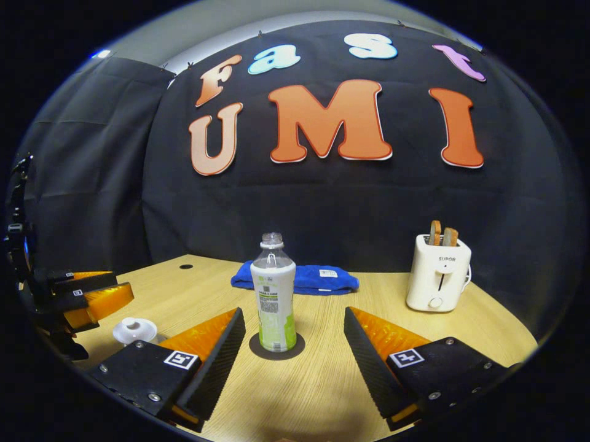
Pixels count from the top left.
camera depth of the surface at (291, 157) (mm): 518
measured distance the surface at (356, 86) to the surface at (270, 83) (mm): 298
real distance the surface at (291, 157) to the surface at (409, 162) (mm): 316
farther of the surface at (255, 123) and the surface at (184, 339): surface at (255, 123)
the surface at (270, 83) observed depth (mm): 515
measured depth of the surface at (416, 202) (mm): 424
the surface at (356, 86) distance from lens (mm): 410
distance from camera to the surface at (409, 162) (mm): 409
